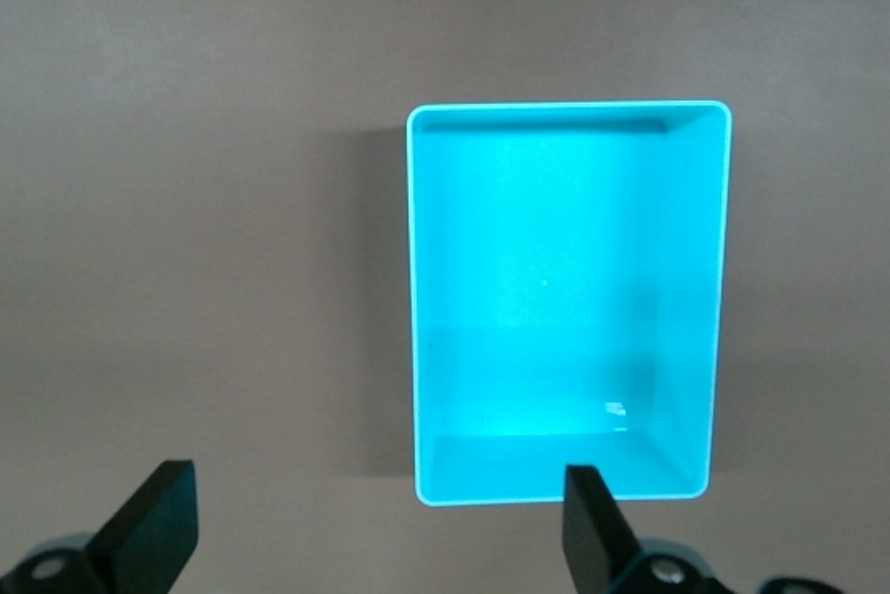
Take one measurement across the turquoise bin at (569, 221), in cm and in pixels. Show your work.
Real size ≈ 25.2 cm
Opposite edges: (413, 305), (719, 301)
Size in pixels = sqrt((719 - 413)^2 + (305 - 301)^2) = 306 px
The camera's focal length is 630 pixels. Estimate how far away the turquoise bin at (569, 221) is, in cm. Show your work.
Depth = focal length * real size / size in pixels = 630 * 25.2 / 306 = 51.9 cm
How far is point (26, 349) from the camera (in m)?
0.570
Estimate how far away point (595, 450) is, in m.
0.559
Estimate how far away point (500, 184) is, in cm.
54.9
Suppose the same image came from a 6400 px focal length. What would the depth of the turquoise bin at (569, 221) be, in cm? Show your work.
Depth = focal length * real size / size in pixels = 6400 * 25.2 / 306 = 527.1 cm
